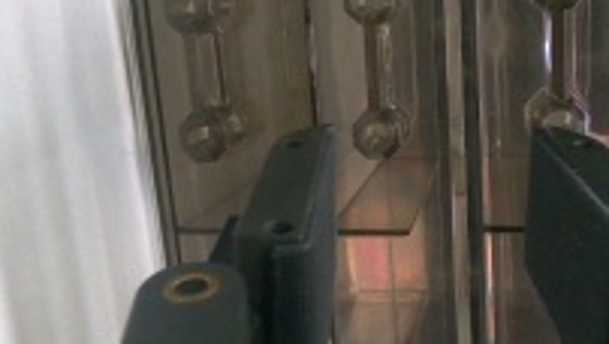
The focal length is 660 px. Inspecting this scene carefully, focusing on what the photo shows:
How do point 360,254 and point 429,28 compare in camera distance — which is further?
point 360,254

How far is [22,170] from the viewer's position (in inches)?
4.43

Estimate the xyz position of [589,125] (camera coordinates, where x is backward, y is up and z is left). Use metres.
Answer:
(-0.101, 0.007, -0.046)

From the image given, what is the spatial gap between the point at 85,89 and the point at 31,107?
0.58 inches

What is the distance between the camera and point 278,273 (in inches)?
2.78

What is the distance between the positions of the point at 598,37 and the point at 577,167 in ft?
0.08

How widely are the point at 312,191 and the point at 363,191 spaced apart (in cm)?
4.1

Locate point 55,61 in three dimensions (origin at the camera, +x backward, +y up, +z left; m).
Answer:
(-0.119, 0.019, 0.043)

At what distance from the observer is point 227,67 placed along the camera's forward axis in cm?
13.0

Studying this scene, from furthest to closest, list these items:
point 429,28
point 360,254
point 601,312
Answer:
point 360,254, point 429,28, point 601,312

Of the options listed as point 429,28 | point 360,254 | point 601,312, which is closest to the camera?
point 601,312

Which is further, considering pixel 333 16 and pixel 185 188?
pixel 185 188

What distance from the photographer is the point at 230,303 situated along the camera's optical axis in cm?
6.4

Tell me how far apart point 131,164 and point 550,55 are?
0.09 meters

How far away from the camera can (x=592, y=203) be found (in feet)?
0.25

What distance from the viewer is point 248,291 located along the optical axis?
2.76 inches

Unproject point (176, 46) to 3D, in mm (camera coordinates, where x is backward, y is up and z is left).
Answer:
(-136, 26, 26)

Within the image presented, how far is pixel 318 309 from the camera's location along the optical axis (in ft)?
0.24

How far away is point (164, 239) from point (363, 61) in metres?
0.06

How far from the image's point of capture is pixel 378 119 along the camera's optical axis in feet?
0.38

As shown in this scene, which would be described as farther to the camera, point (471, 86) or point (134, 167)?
point (134, 167)

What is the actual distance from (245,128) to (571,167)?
6.1 centimetres

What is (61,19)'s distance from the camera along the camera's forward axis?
0.12m
